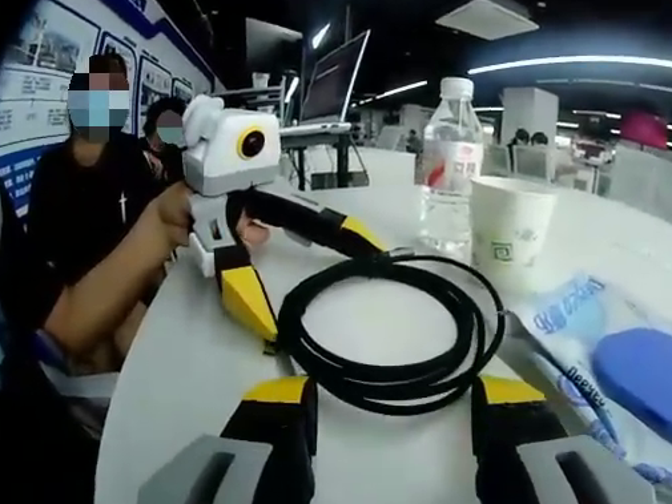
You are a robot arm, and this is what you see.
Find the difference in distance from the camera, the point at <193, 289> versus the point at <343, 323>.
I'd say 0.049 meters.
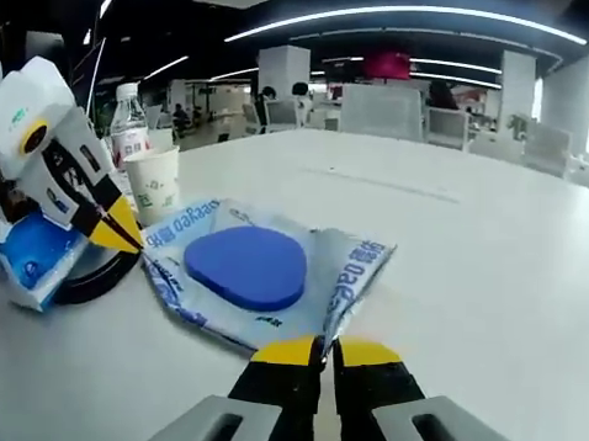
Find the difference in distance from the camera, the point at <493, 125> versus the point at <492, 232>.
I'd say 3.215 meters.
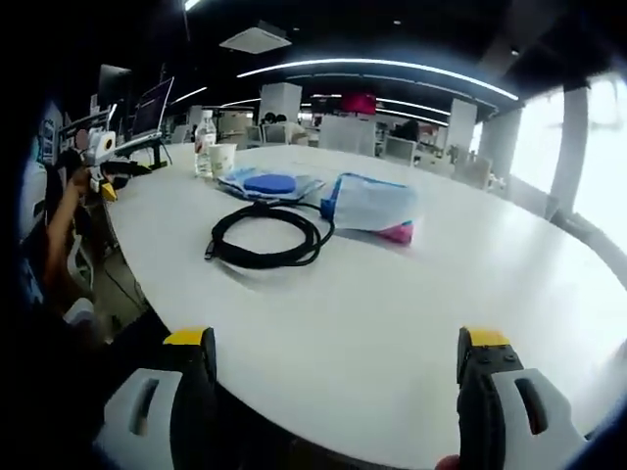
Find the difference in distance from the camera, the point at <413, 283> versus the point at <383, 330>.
I'd say 0.053 meters.
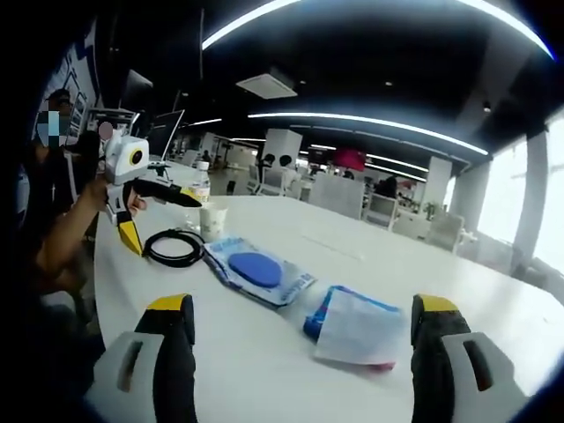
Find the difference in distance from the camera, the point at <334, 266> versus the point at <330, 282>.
I'd say 0.077 meters.
